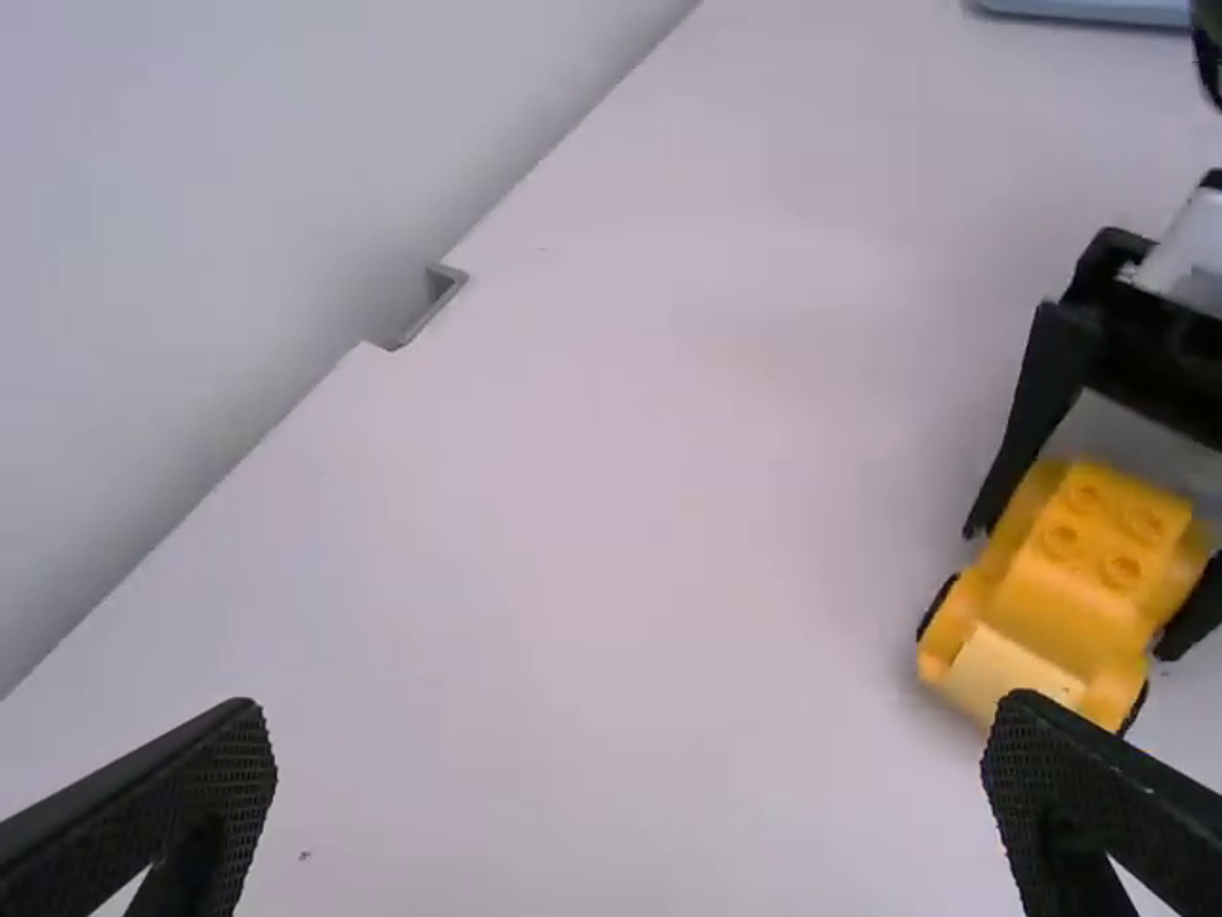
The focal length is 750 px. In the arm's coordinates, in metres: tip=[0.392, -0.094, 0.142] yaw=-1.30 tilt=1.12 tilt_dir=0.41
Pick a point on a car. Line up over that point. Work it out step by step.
Car: at (1070, 575)
Where the gripper would land: (781, 906)
Gap right in the image ≈ 0.097 m
Gap up in the image ≈ 0.073 m
Image right, in the arm's axes = (cos(yaw), sin(yaw)) = (cos(-1.30), sin(-1.30)) = (0.267, -0.964)
Image up, in the arm's axes = (-sin(yaw), cos(yaw)) = (0.964, 0.267)
Move = gap right × image right + gap up × image up = 0.097 × (0.267, -0.964) + 0.073 × (0.964, 0.267) = (0.096, -0.074) m
New position = tip + move = (0.392, -0.094) + (0.096, -0.074) = (0.488, -0.168) m
Distance to move = √(0.096² + (-0.074)²) = 0.121 m
Lined up to begin with (within 0.02 m)? 0.121 ≥ 0.02, so no
